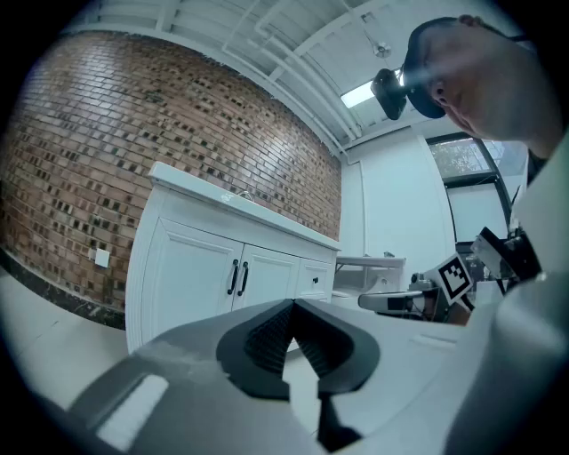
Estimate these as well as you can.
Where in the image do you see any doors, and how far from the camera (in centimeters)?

x=214, y=276, 40 centimeters

